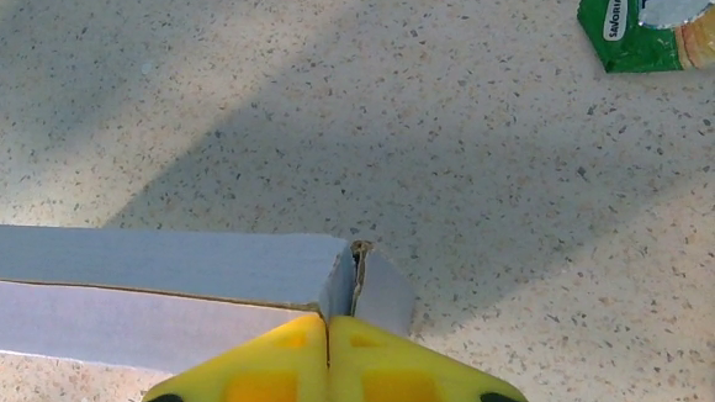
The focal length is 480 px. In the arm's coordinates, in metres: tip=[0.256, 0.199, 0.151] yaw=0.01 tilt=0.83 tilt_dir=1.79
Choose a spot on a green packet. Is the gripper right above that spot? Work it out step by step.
Green packet: pixel (647, 10)
Spot straight below the gripper: (398, 340)
Gap right in the image ≈ 0.127 m
Gap up in the image ≈ 0.144 m
Image right, in the arm's axes = (cos(yaw), sin(yaw)) = (cos(0.01), sin(0.01)) = (1.000, 0.010)
Image up, in the arm's axes = (-sin(yaw), cos(yaw)) = (-0.010, 1.000)
Move = gap right × image right + gap up × image up = 0.127 × (1.000, 0.010) + 0.144 × (-0.010, 1.000) = (0.126, 0.145) m
Goal = tip + move = (0.256, 0.199) + (0.126, 0.145) = (0.382, 0.344) m
Distance to move = √(0.126² + 0.145²) = 0.192 m
Lined up (within 0.02 m)? 0.192 ≥ 0.02, so no
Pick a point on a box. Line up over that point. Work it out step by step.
Box: pixel (125, 297)
Spot straight below the gripper: (398, 340)
Gap right in the image ≈ -0.046 m
Gap up in the image ≈ 0.009 m
Image right, in the arm's axes = (cos(yaw), sin(yaw)) = (cos(0.01), sin(0.01)) = (1.000, 0.010)
Image up, in the arm's axes = (-sin(yaw), cos(yaw)) = (-0.010, 1.000)
Move = gap right × image right + gap up × image up = -0.046 × (1.000, 0.010) + 0.009 × (-0.010, 1.000) = (-0.046, 0.009) m
Goal = tip + move = (0.256, 0.199) + (-0.046, 0.009) = (0.210, 0.208) m
Distance to move = √((-0.046)² + 0.009²) = 0.047 m
Lined up before moving (within 0.02 m)? 0.047 ≥ 0.02, so no
